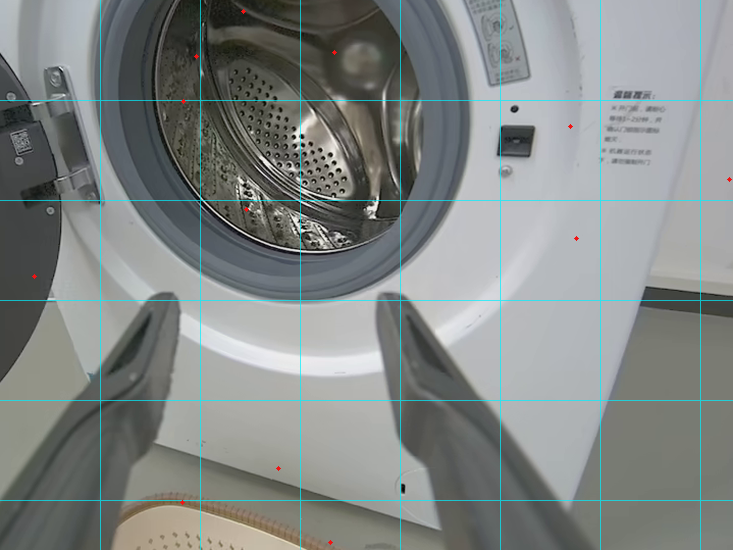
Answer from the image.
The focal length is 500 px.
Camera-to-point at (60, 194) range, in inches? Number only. 18.2
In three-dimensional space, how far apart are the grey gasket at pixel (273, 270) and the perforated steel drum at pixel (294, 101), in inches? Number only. 15.0
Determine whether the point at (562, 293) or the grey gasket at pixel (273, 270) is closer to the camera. point at (562, 293)
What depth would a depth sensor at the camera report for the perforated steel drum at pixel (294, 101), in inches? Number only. 30.9
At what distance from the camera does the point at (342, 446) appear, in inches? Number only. 22.6
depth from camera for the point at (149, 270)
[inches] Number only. 21.1
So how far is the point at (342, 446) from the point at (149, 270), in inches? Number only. 11.6
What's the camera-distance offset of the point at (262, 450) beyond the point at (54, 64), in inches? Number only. 7.2
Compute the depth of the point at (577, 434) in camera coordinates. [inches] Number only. 18.9
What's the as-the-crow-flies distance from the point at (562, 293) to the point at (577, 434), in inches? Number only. 5.8
